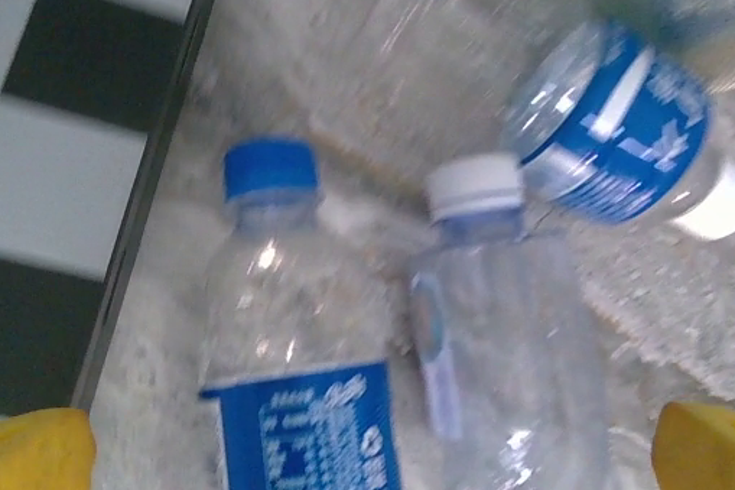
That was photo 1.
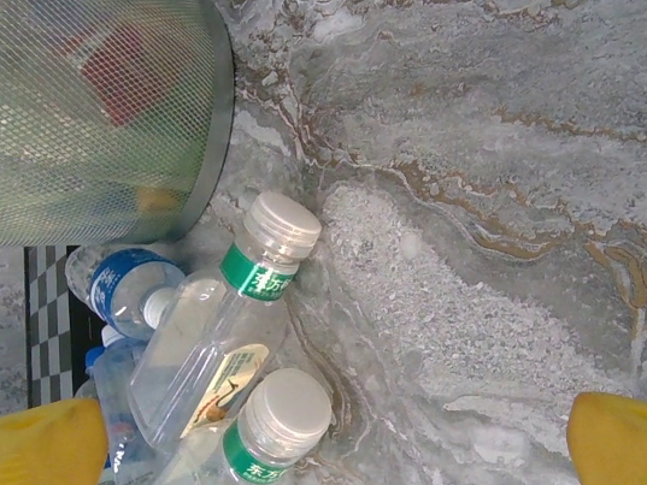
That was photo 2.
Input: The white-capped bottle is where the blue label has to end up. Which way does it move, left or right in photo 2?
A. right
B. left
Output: A. right
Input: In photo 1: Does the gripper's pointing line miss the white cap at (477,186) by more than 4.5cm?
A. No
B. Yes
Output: A. No
